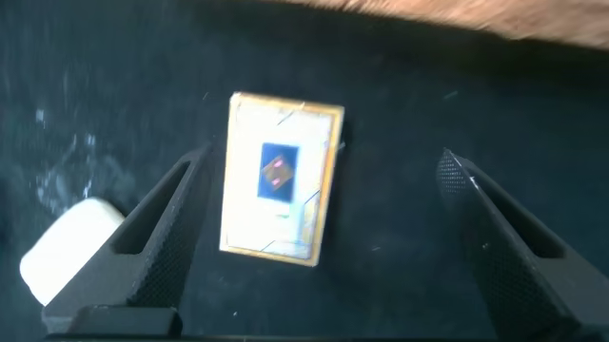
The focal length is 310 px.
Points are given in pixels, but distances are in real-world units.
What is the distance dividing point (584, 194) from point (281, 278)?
0.193m

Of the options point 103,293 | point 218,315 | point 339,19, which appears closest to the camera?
point 103,293

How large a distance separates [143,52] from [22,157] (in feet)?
0.396

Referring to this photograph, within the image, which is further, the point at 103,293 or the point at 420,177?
the point at 420,177

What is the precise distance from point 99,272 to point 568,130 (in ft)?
0.738

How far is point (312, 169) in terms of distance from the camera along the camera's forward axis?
17.5 cm

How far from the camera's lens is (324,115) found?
0.167 metres

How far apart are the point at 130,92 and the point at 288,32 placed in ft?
0.351

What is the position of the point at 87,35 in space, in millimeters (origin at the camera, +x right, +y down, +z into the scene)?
(-133, -86, 189)

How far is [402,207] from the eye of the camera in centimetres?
19.3

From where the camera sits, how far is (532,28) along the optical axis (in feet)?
0.509

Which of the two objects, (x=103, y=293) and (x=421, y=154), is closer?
(x=103, y=293)

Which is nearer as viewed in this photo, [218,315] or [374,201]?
[374,201]

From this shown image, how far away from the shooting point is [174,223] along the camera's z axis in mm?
87

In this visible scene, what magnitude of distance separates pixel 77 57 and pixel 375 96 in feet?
0.614

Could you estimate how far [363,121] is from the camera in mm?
183

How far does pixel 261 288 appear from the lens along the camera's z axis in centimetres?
22.0

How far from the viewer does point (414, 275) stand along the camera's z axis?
203 millimetres

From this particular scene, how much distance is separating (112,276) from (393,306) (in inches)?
7.41

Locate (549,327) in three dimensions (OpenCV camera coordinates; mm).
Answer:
(57, 35, 70)

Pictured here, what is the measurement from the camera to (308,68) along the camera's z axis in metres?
0.179

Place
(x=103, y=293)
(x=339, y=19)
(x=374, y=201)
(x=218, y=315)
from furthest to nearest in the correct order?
(x=218, y=315)
(x=374, y=201)
(x=339, y=19)
(x=103, y=293)

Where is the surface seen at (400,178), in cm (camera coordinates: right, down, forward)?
(6.0, 0.3, 18.8)
